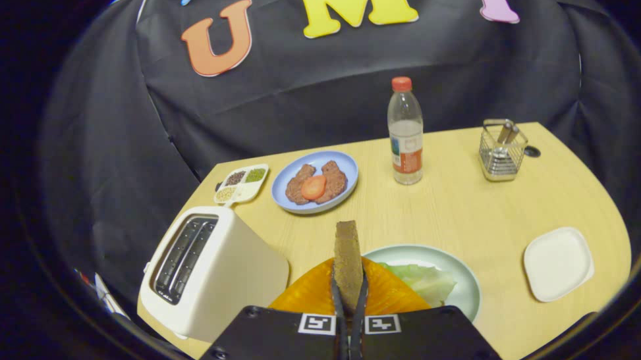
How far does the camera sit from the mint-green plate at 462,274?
8 in
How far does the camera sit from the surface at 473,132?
19 in
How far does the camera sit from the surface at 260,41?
21 in
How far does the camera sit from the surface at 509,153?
11 in
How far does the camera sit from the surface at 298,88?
25 in
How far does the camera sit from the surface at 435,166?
17 in
